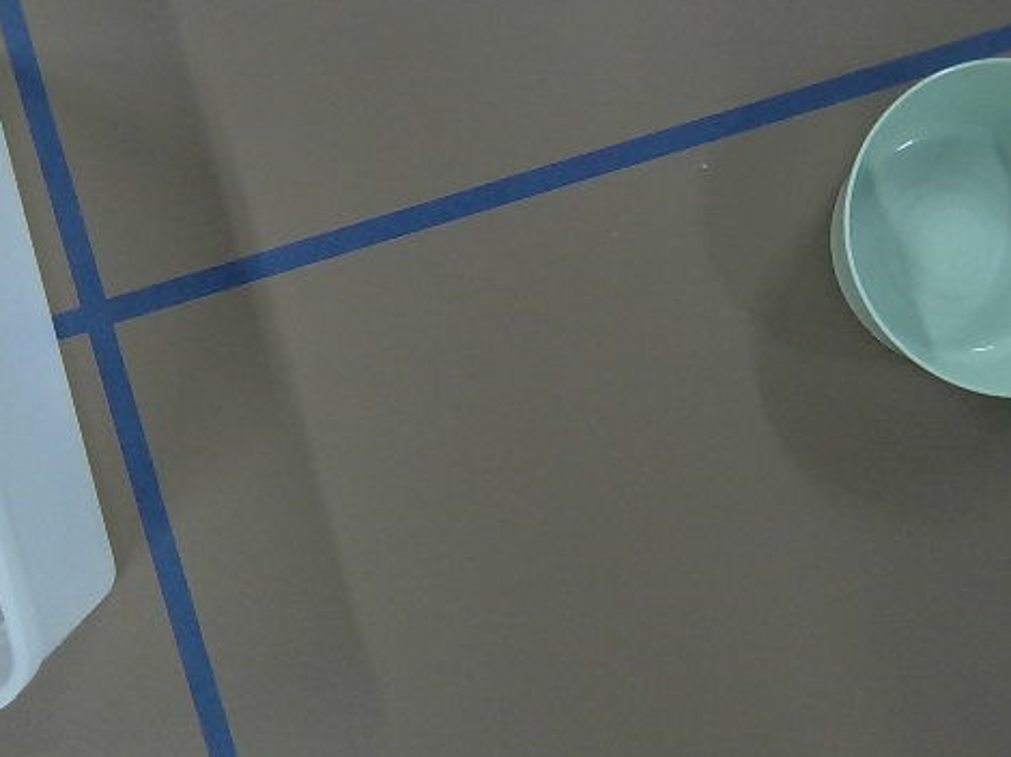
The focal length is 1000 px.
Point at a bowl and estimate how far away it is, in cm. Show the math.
Position in the image: (1003, 226)
Edges: (998, 59), (998, 396)
Size in the image = 396 - 59 = 337 px
True size ~ 12.1 cm
Depth = focal length * true size / size in the image = 1000 * 12.1 / 337 = 35.9 cm
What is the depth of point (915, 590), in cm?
38.4
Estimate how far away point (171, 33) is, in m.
0.390
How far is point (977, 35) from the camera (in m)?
0.398
